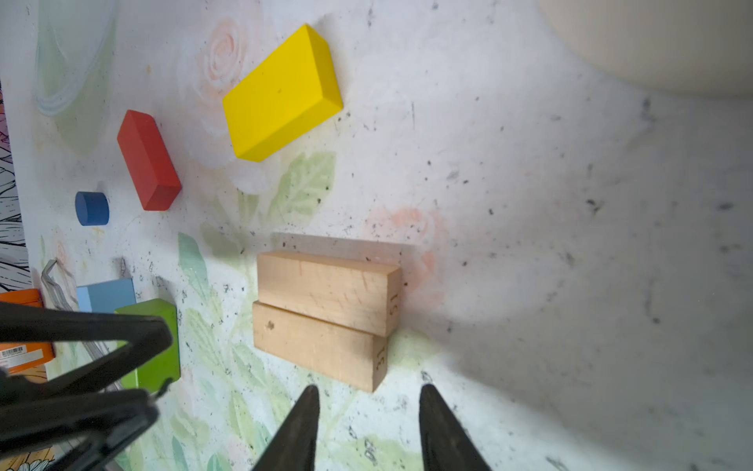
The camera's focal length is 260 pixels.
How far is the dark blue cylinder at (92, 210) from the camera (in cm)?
22.8
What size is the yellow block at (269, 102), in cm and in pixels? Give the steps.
Physical size: about 6.1 cm
Edge pixels: (229, 129), (331, 61)
Size in the image = sqrt((331 - 229)^2 + (129 - 61)^2) = 123 px
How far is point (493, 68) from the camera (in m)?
0.090
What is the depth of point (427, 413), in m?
0.079
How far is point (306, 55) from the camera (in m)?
0.107
